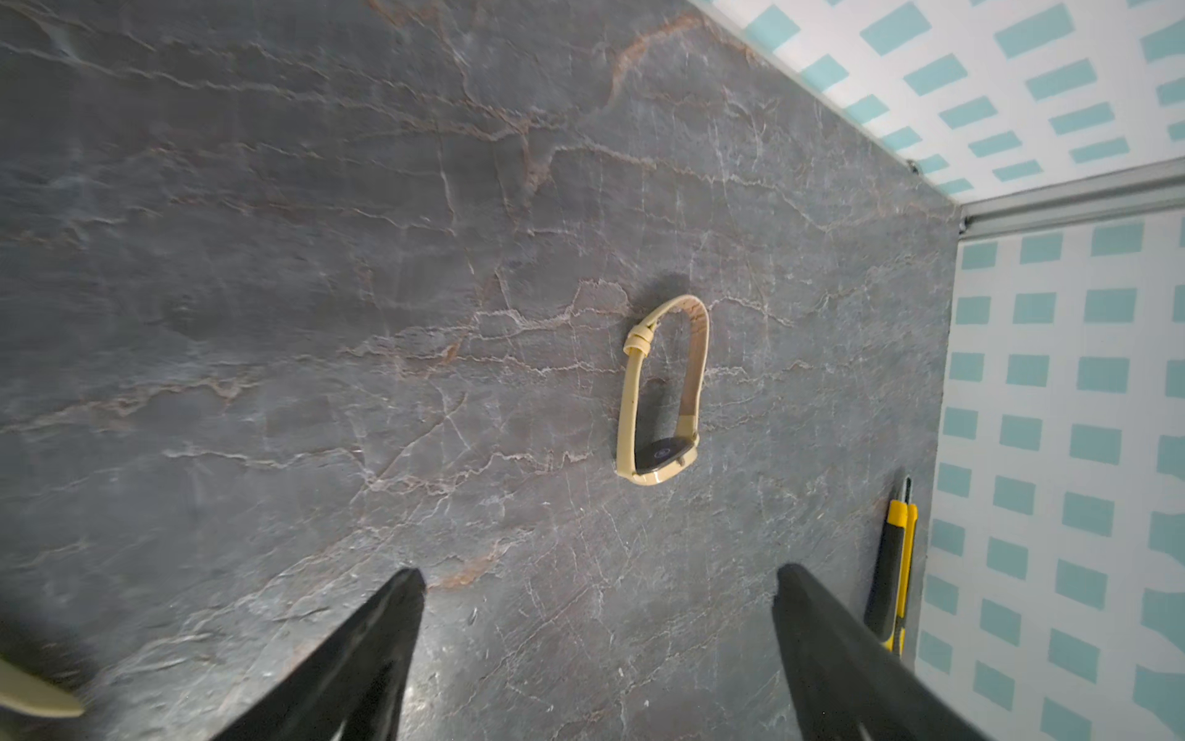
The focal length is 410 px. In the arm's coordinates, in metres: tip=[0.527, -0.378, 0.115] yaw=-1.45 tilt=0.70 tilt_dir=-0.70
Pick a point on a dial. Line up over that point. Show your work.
Dial: at (660, 455)
Where the gripper would land: (479, 482)
Error right in the picture ~ 0.082 m
Error up in the picture ~ 0.005 m
Picture right, in the arm's axes = (cos(yaw), sin(yaw)) = (cos(-1.45), sin(-1.45)) = (0.121, -0.993)
Picture up, in the arm's axes = (-sin(yaw), cos(yaw)) = (0.993, 0.121)
Move = error right * picture right + error up * picture up = 0.082 * (0.121, -0.993) + 0.005 * (0.993, 0.121) = (0.015, -0.081) m
New position = tip + move = (0.527, -0.378) + (0.015, -0.081) = (0.542, -0.459) m
Length of the move = sqrt(0.015**2 + (-0.081)**2) = 0.082 m
Lined up before the move (within 0.02 m)? 0.082 >= 0.02, so no
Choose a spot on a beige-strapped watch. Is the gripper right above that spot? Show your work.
Beige-strapped watch: at (695, 359)
Where the gripper would land: (479, 482)
Error right in the picture ~ 0.109 m
Error up in the picture ~ 0.049 m
Picture right, in the arm's axes = (cos(yaw), sin(yaw)) = (cos(-1.45), sin(-1.45)) = (0.121, -0.993)
Picture up, in the arm's axes = (-sin(yaw), cos(yaw)) = (0.993, 0.121)
Move = error right * picture right + error up * picture up = 0.109 * (0.121, -0.993) + 0.049 * (0.993, 0.121) = (0.062, -0.102) m
New position = tip + move = (0.527, -0.378) + (0.062, -0.102) = (0.589, -0.480) m
Length of the move = sqrt(0.062**2 + (-0.102)**2) = 0.119 m
Lined up (within 0.02 m)? 0.119 >= 0.02, so no
